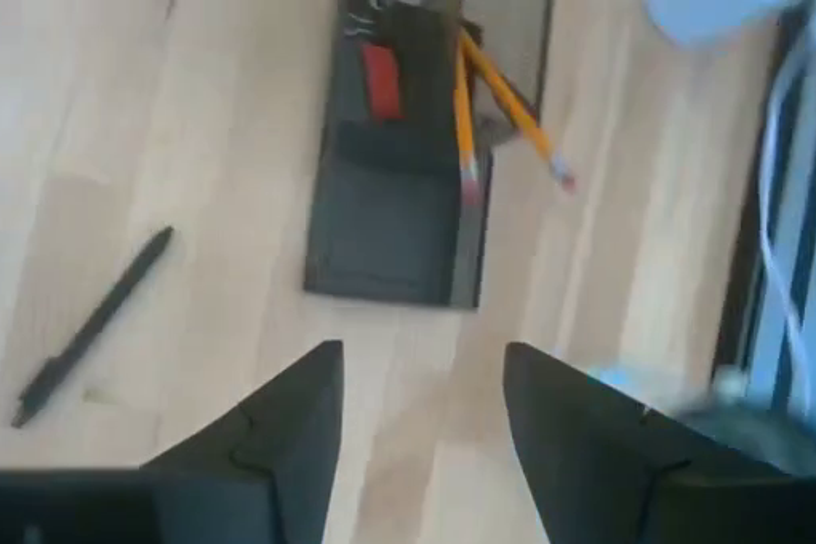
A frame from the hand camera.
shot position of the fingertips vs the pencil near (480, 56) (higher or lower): Lower.
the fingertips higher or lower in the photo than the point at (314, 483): Higher.
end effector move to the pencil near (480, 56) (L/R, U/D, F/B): 5.8 centimeters right, then 7.9 centimeters up, then 30.1 centimeters forward.
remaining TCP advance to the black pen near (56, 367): 17.6 centimeters.
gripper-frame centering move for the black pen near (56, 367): 20.3 centimeters left, then 9.6 centimeters down.
